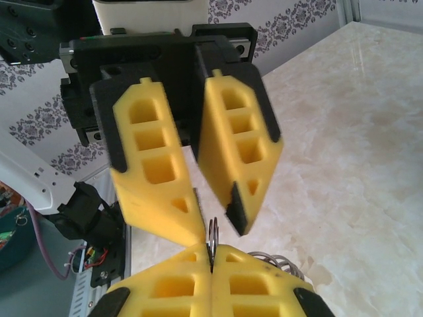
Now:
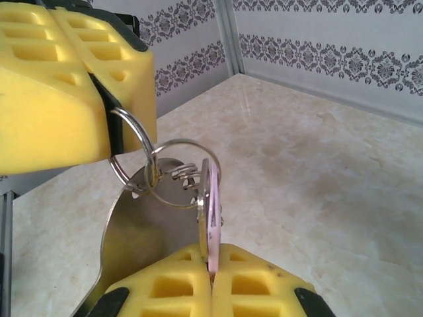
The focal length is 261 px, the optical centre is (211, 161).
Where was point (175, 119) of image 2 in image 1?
[272, 82]
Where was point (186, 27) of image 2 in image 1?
out of view
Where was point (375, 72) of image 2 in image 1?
out of view
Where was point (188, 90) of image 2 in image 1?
[288, 48]
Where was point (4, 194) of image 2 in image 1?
hidden
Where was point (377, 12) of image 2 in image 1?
out of view
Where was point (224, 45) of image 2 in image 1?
out of view
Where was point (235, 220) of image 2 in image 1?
[327, 196]
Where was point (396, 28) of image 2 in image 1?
out of view
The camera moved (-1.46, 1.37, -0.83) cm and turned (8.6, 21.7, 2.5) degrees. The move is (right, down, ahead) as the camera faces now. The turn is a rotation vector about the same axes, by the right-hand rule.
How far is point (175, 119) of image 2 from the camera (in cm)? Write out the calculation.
In image 1: (272, 82)
Lens distortion: small
Corrected for the turn = (272, 82) rotated by (-8.6, -21.7, -2.5) degrees = (169, 124)
Parallax in x = 169 - 175 = -6 px, too small to triangulate
Depth: about 70.0 cm
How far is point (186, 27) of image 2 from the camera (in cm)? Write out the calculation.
In image 1: out of view, so can't triangulate
Depth: about 71.8 cm
